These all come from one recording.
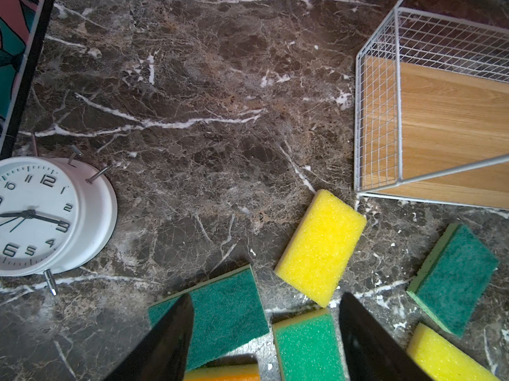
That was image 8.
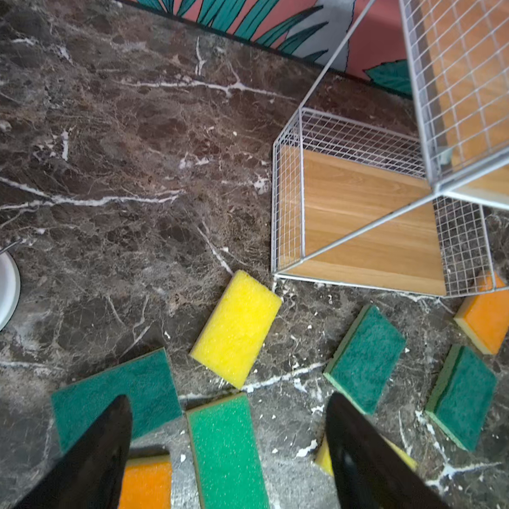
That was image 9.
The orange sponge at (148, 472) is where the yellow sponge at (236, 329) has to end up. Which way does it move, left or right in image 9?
Left.
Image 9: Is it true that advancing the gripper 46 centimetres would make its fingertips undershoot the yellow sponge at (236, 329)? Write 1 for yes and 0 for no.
0
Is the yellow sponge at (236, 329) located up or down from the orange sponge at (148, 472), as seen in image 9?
Up.
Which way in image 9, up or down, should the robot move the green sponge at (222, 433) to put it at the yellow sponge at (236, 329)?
Up.
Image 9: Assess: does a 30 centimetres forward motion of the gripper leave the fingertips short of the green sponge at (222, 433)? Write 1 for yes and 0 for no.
0
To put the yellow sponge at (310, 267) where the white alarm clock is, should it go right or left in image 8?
Left.
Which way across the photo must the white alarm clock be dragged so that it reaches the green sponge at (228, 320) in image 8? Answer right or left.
Right.
